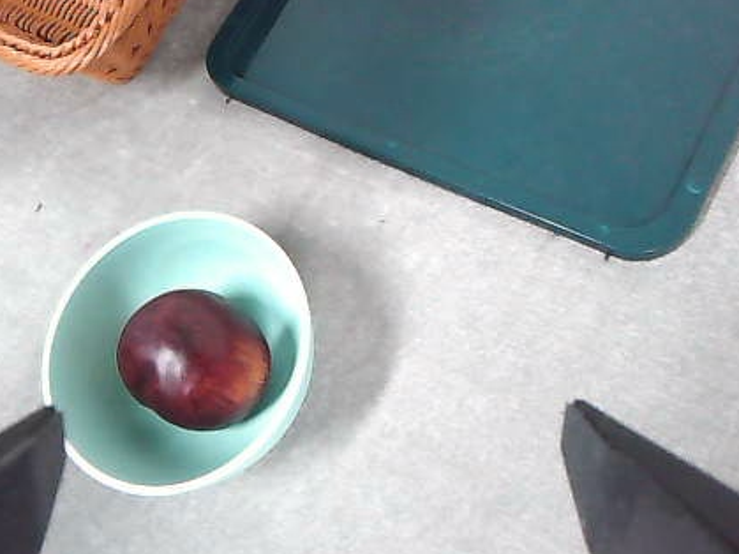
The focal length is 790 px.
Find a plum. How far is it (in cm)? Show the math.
Pixel: (191, 355)
Endpoints: (133, 318), (257, 401)
Span in the image = sqrt((257 - 133)^2 + (401 - 318)^2) = 149 px
Actual span ≈ 6.4 cm
Distance = focal length * actual span / span in the image = 790 * 6.4 / 149 = 33.9 cm
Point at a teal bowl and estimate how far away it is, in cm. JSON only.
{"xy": [117, 441], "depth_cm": 34.8}
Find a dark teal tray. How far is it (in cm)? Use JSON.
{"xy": [559, 67], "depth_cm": 38.8}
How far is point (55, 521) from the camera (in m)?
0.38
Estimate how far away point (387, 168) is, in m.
0.40
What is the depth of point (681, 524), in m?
0.09
